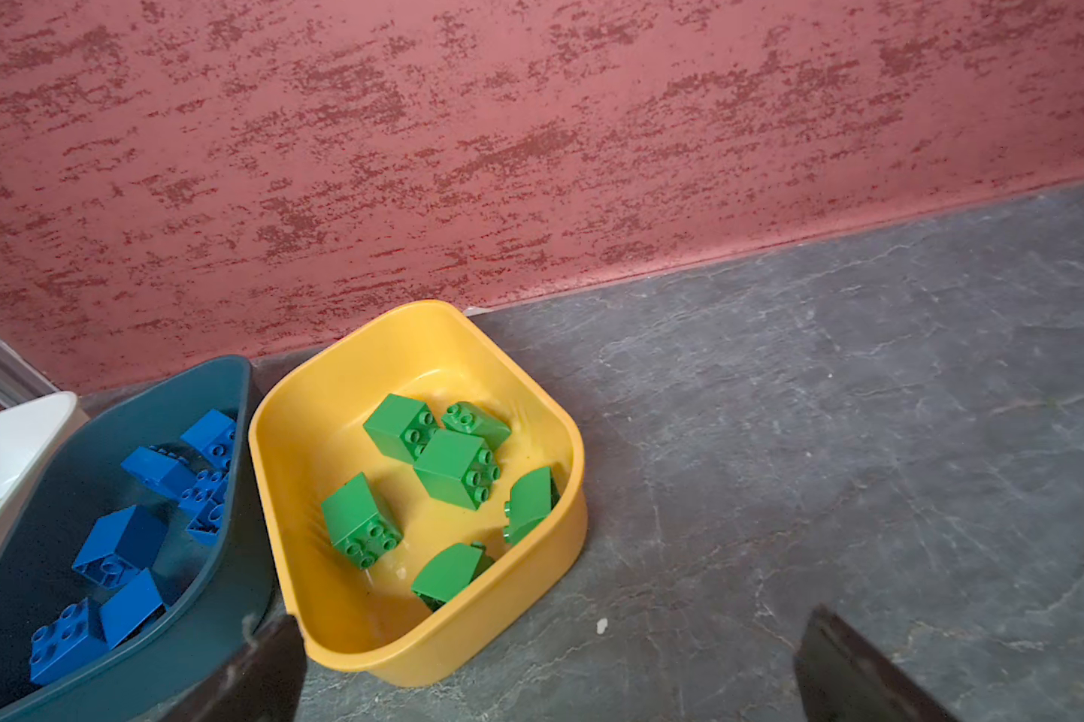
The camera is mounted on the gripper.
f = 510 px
To place the blue brick at 125,539 at the green brick at 401,427, the robot would have to move it horizontally to the right in the image.
The photo shows the yellow tub at 421,354, relative to the blue brick at 125,539, on the right.
Vertical direction of the yellow tub at 421,354 from the blue brick at 125,539 in the frame: up
For the blue brick at 125,539 versus the green brick at 401,427 in the camera frame, the vertical direction is down.
